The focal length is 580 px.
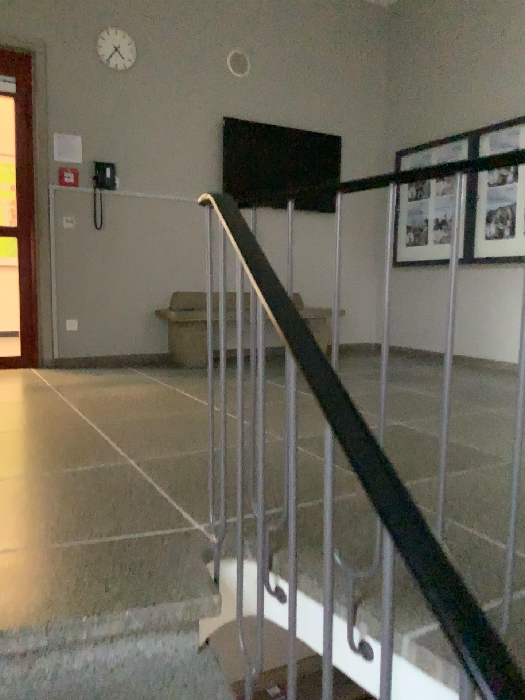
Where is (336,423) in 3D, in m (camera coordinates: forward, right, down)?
(0.74, 0.10, 0.10)

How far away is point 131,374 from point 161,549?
117 inches

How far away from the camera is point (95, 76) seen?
4594mm

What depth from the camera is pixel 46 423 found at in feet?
9.07

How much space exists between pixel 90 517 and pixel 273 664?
862mm

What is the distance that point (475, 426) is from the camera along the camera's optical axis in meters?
2.78

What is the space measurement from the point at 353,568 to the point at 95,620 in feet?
2.03

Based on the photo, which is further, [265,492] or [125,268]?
[125,268]

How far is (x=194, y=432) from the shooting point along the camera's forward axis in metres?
2.67

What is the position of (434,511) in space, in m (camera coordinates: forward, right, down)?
(1.74, 0.52, 0.51)

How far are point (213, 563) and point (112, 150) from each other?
4.00m

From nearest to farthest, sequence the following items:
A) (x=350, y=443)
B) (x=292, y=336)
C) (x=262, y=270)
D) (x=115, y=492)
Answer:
(x=350, y=443)
(x=292, y=336)
(x=262, y=270)
(x=115, y=492)

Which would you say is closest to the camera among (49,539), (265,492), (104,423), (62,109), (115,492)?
(49,539)

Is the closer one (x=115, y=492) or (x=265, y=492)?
(x=265, y=492)

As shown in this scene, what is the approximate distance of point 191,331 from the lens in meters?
4.83

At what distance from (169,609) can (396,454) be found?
1394 mm

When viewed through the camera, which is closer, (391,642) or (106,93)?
(391,642)

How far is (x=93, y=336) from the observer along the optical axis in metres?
4.79

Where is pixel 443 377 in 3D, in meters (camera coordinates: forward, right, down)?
(1.13, 0.35, 0.07)

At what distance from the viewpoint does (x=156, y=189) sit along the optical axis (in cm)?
496

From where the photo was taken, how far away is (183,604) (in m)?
1.31

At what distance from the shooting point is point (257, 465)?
1144mm

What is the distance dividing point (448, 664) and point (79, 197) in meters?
4.31
